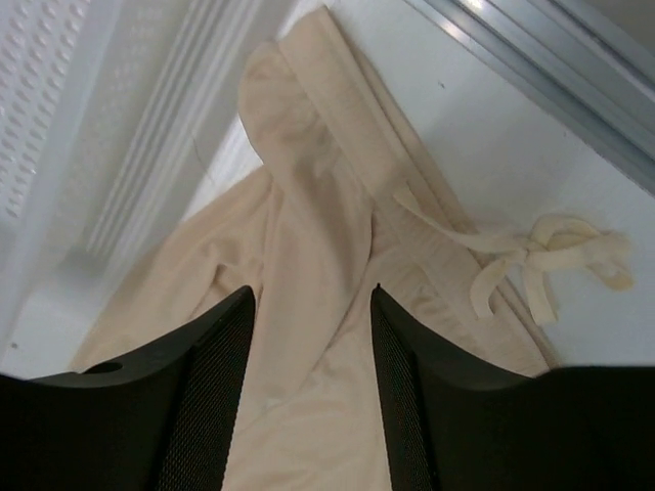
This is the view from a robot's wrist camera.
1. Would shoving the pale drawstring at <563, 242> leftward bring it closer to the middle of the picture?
Yes.
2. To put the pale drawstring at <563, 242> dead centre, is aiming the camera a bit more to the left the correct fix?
No.
